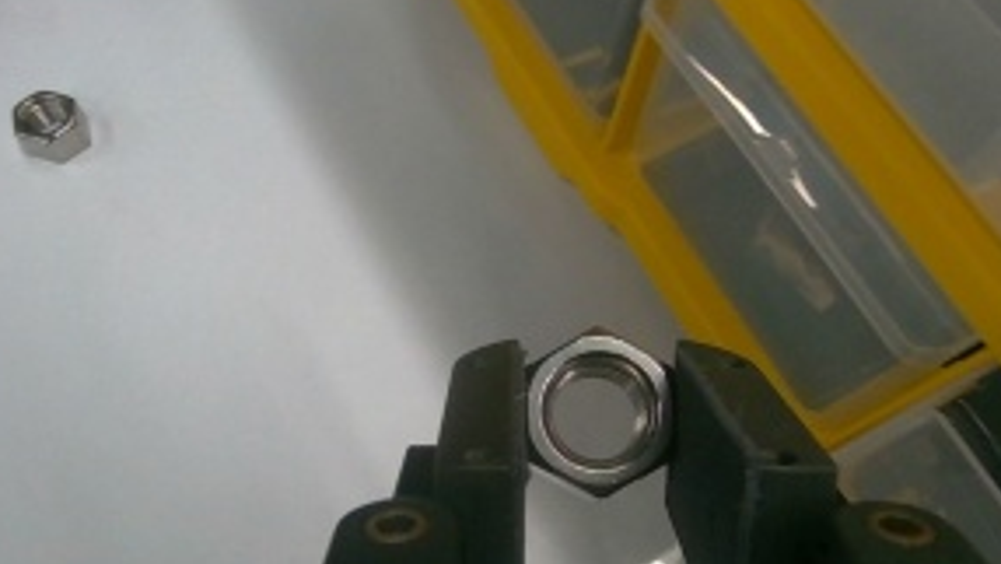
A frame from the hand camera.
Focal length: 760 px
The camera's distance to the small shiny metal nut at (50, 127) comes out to 27 centimetres.
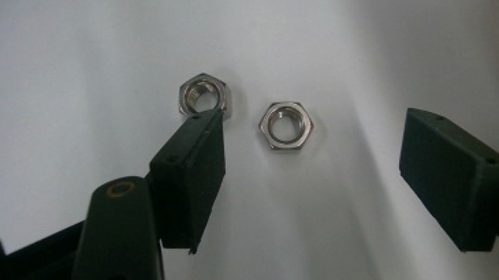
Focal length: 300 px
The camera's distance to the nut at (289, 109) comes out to 13 centimetres.
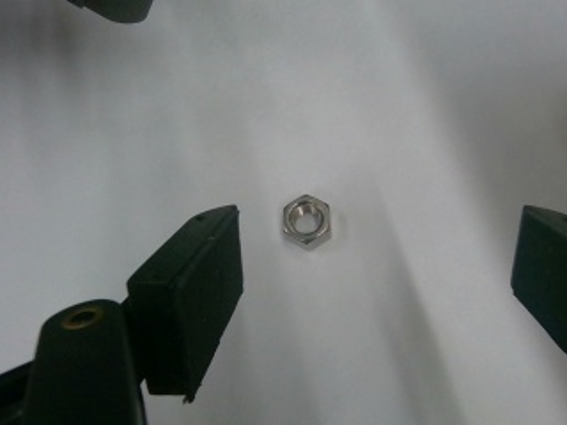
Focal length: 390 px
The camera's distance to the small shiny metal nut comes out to 18 centimetres.
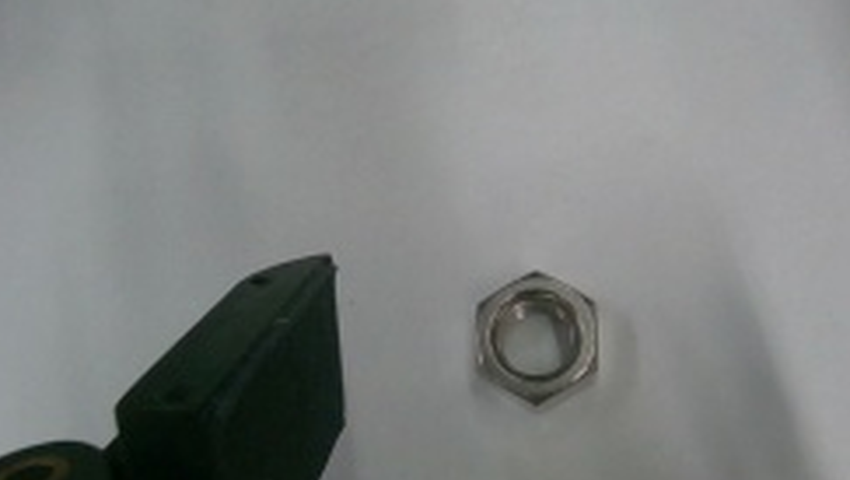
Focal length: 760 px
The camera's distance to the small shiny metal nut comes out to 13 centimetres.
